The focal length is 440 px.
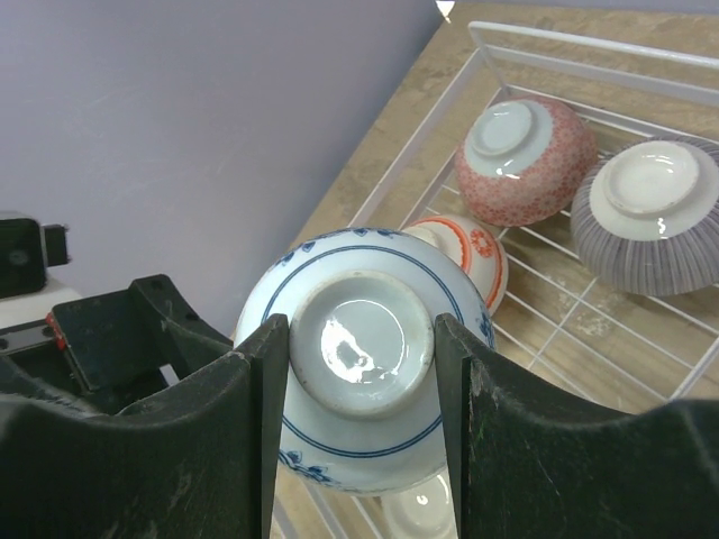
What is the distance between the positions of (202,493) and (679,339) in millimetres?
348

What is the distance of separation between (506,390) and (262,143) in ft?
1.739

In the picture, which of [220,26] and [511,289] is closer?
[511,289]

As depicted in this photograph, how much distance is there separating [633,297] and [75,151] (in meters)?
0.530

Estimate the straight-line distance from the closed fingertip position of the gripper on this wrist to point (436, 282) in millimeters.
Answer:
32

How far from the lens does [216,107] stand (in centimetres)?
50.2

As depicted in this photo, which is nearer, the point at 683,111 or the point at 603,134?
the point at 683,111

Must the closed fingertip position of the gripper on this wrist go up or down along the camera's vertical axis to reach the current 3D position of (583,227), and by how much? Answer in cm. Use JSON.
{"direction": "up", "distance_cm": 4.9}

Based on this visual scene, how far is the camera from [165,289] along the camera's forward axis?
9.78 inches

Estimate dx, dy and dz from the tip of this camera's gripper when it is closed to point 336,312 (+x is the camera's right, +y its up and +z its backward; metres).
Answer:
(-0.009, 0.003, -0.004)

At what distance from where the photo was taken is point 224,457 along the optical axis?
0.072 meters

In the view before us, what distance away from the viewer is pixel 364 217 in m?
0.397

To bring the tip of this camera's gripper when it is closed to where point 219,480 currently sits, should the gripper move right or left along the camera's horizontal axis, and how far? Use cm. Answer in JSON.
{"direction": "left", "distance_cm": 2.3}

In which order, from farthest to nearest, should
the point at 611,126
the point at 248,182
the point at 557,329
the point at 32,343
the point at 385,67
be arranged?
the point at 385,67
the point at 248,182
the point at 611,126
the point at 557,329
the point at 32,343

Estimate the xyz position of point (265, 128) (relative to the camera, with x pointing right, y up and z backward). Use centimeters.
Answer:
(-12.6, 18.3, -54.7)

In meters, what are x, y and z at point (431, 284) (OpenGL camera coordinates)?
(0.024, -0.003, -0.161)

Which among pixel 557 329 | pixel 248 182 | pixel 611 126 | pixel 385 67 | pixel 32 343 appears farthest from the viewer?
pixel 385 67

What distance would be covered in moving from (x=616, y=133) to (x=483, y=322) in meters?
0.322

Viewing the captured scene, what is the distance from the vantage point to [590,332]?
347 millimetres

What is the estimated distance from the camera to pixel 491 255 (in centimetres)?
34.4

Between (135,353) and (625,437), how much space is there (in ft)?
0.785

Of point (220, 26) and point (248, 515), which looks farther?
point (220, 26)

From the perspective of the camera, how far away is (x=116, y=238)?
501 millimetres

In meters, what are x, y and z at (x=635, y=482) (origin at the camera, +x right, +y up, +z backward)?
(0.025, -0.019, -0.041)

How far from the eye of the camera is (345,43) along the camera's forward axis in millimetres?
559

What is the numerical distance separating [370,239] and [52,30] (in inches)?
16.32

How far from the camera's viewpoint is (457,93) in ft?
1.262
